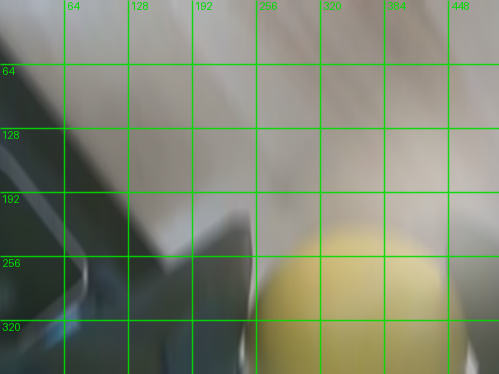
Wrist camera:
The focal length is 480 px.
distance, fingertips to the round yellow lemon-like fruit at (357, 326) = 3 centimetres
